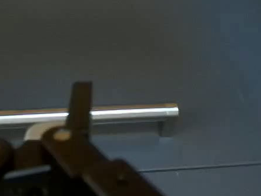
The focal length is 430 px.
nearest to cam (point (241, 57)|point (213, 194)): point (213, 194)
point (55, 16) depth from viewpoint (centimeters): 49
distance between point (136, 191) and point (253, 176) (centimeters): 32
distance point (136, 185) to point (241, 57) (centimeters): 42
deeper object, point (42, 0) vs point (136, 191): point (42, 0)
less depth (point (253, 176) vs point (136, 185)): point (136, 185)
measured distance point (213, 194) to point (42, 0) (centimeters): 30
